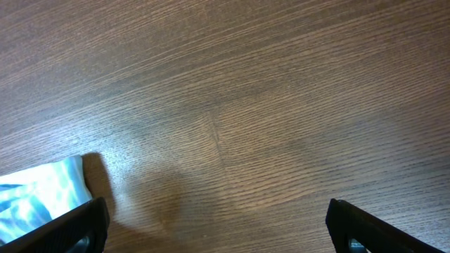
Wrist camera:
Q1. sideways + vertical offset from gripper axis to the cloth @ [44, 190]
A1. Move the gripper 19.6 centimetres to the left and 9.6 centimetres down.

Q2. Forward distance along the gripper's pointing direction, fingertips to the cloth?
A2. Looks like 12.2 centimetres.

